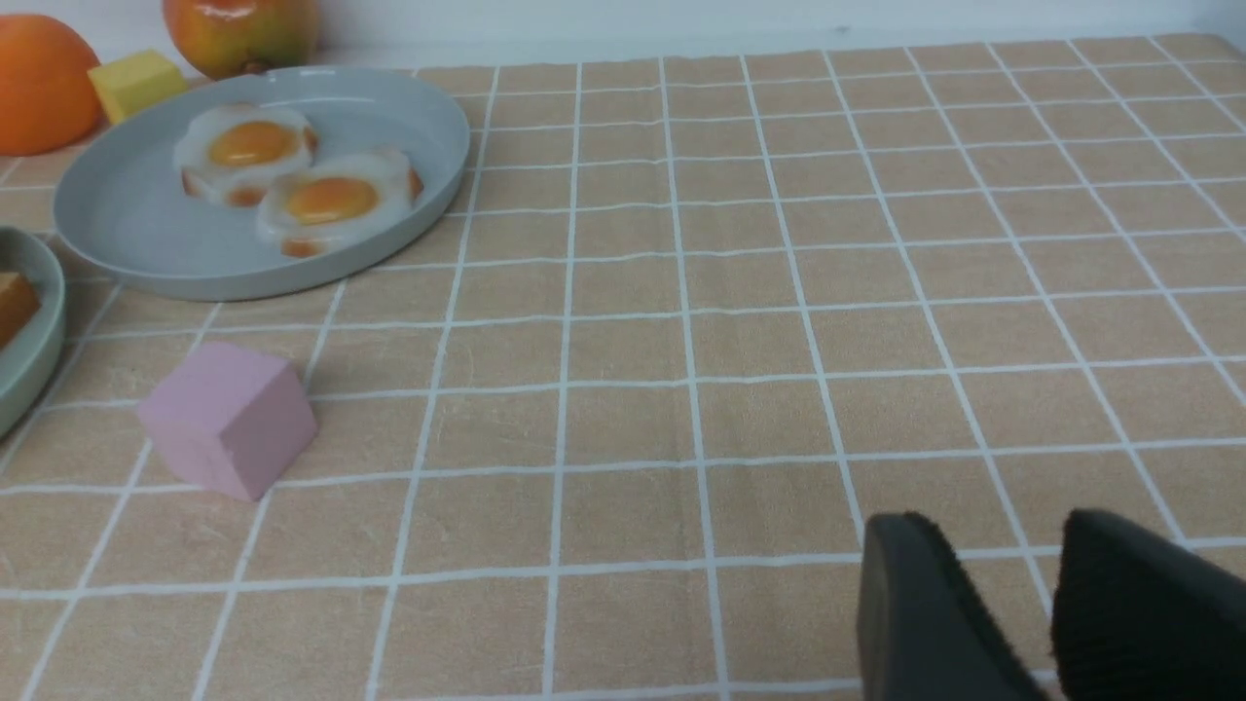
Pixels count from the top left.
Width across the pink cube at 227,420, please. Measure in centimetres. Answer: 4.7 cm
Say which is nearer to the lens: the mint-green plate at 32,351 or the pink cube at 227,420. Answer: the pink cube
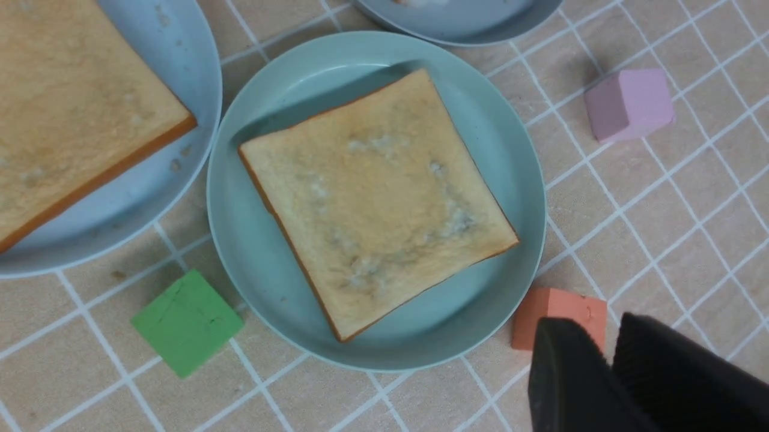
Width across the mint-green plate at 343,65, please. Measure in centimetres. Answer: 18.6 cm
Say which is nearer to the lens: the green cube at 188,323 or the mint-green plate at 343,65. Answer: the green cube
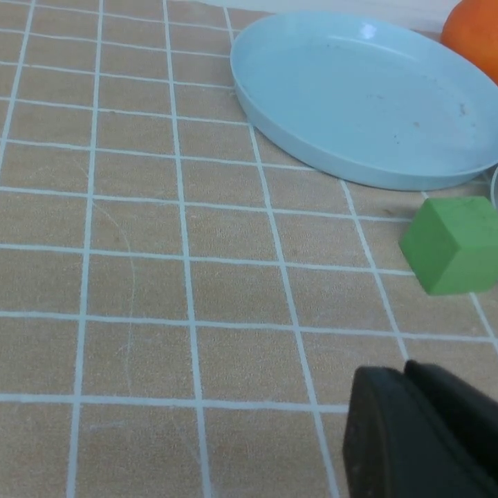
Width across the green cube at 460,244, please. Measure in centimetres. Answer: 4.8 cm
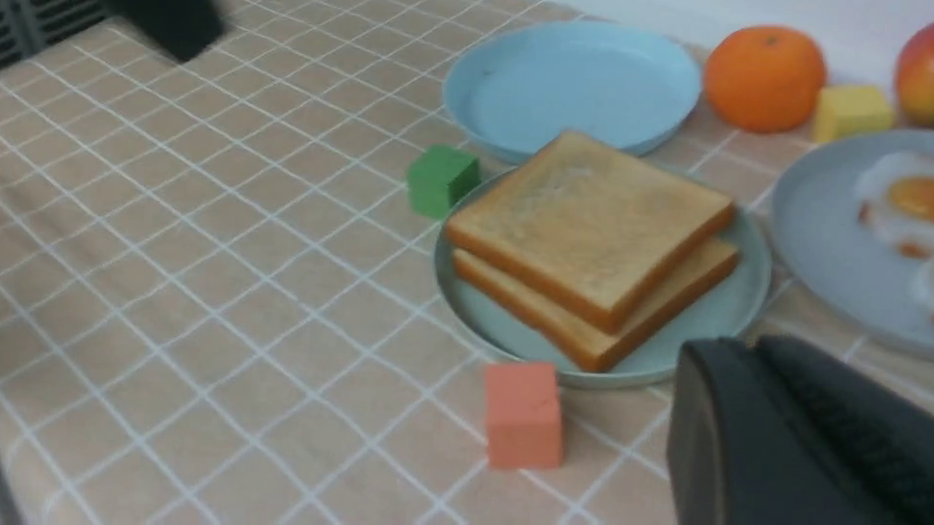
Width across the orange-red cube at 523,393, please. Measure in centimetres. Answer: 3.4 cm
